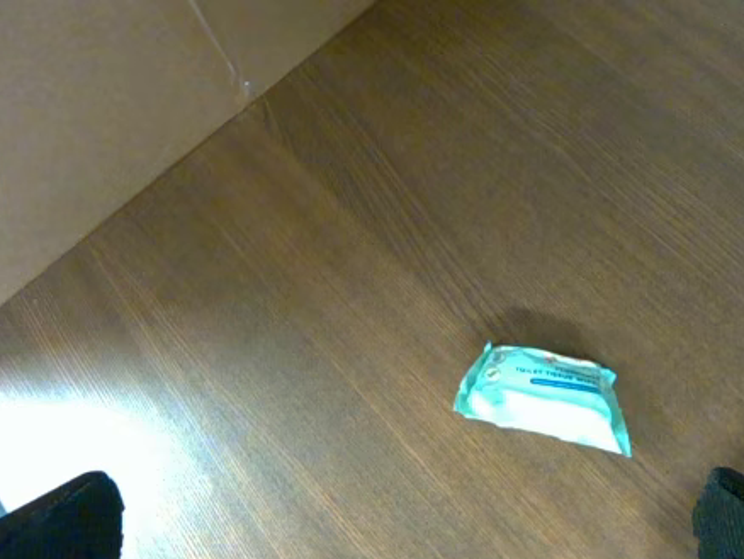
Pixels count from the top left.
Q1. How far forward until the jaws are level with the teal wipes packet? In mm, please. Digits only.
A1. 252

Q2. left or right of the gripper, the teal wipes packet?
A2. right

